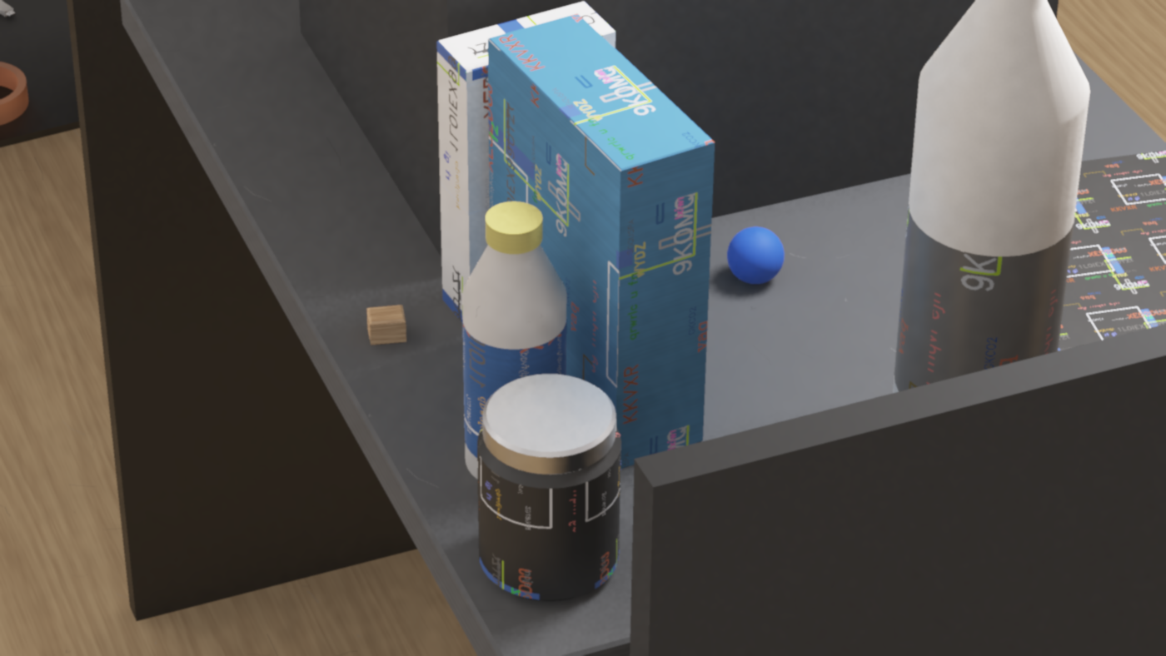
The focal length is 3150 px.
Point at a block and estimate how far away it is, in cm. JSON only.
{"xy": [386, 325], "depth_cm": 182.5}
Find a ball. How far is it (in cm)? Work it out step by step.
Location: (755, 255)
Opposite edges: (727, 255), (784, 255)
Span in pixels = 784 - 727 = 57 px
True span ≈ 3.4 cm
Depth = focal length × true span / span in pixels = 3150 × 3.4 / 57 = 187.9 cm
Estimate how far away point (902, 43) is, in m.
1.919
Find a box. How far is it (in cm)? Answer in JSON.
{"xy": [611, 219], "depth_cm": 164.9}
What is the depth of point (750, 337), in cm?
184.3
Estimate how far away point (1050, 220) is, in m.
1.639
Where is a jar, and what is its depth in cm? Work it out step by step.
Location: (549, 487)
Opposite edges: (549, 374), (549, 600)
Span in pixels = 600 - 374 = 226 px
True span ≈ 11.8 cm
Depth = focal length × true span / span in pixels = 3150 × 11.8 / 226 = 164.5 cm
